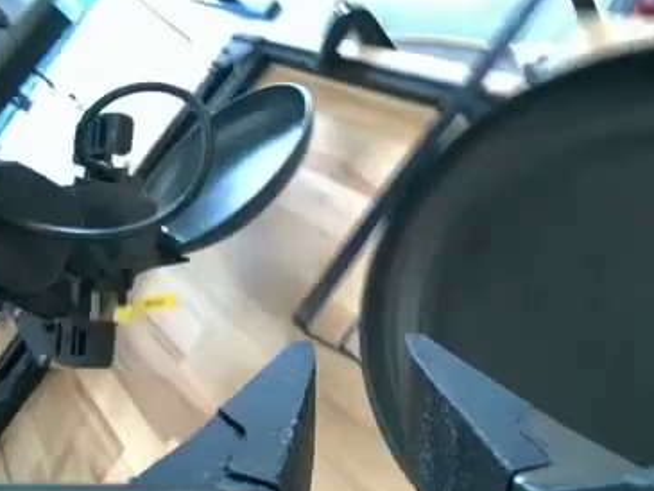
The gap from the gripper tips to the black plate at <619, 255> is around six inches.
